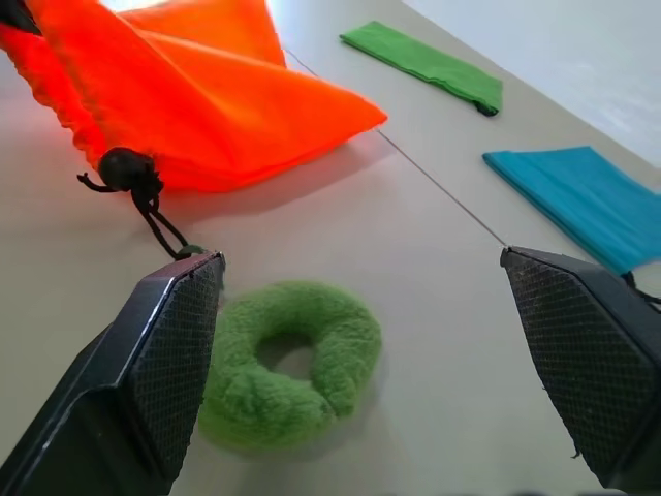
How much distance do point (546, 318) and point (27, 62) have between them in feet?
0.75

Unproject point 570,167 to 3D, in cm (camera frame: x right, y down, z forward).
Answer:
(25.8, -8.3, 42.6)

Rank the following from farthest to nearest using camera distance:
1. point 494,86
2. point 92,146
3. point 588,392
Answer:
point 494,86 → point 92,146 → point 588,392

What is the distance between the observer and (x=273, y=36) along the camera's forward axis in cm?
31.4

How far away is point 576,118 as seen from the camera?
1.889ft

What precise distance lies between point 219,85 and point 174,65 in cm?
4.1

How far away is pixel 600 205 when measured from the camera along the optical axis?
0.38 m

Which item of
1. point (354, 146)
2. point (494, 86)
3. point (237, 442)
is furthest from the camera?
point (494, 86)

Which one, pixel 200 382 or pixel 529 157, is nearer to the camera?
pixel 200 382

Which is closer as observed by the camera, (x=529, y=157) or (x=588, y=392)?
(x=588, y=392)

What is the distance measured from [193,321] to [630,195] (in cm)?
49.1

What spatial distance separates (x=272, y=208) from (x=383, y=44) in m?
0.37

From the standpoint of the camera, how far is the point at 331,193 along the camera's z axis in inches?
10.53

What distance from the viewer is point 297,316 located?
0.17 m

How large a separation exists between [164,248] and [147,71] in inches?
3.19

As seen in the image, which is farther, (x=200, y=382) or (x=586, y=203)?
(x=586, y=203)

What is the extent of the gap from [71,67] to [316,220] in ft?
0.46

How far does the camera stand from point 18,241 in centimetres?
16.7

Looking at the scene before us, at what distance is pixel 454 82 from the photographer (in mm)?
488

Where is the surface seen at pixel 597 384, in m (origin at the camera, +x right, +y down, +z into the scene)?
(0.045, 0.023, 0.066)

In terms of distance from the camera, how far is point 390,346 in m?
0.19

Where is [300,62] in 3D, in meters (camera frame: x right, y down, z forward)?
(-0.027, -0.191, 0.419)

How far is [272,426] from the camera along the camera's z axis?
12.9 cm
